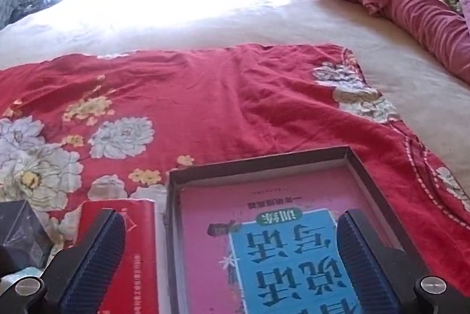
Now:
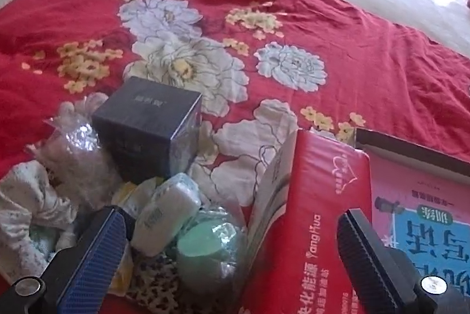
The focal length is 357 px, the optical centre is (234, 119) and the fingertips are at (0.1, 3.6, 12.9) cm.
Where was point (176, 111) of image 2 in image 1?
[8, 222]
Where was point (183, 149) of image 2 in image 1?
[29, 248]
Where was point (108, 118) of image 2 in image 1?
out of view
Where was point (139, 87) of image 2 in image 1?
out of view
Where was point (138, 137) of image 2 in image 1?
out of view
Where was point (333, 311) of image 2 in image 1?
out of view
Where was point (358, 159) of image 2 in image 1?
[138, 207]
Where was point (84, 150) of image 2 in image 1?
out of view
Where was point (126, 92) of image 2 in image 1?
out of view
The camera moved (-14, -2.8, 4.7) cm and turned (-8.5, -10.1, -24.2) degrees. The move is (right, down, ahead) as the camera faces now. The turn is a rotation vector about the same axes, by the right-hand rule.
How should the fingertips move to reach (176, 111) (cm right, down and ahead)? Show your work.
Same point in image 1: (8, 222)
Lens distortion: too large to triangulate
Depth by eye ≈ 29.4 cm
Right of the camera = (x - centre x) * depth / focal length = (176 - 234) * 29.4 / 357 = -4.8 cm
Down from the camera = (y - centre y) * depth / focal length = (111 - 119) * 29.4 / 357 = -0.7 cm
Offset = (right, down, depth) - fingertips = (-4.8, -0.7, 29.4) - (0.1, 3.6, 12.9) = (-4.9, -4.3, 16.5) cm
Between the fingers? no
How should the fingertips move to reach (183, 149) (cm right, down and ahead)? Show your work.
Same point in image 1: (29, 248)
Lens distortion: too large to triangulate
Depth by eye ≈ 30.6 cm
Right of the camera = (x - centre x) * depth / focal length = (183 - 234) * 30.6 / 357 = -4.4 cm
Down from the camera = (y - centre y) * depth / focal length = (149 - 119) * 30.6 / 357 = 2.6 cm
Offset = (right, down, depth) - fingertips = (-4.4, 2.6, 30.6) - (0.1, 3.6, 12.9) = (-4.5, -1.0, 17.7) cm
Between the fingers? no
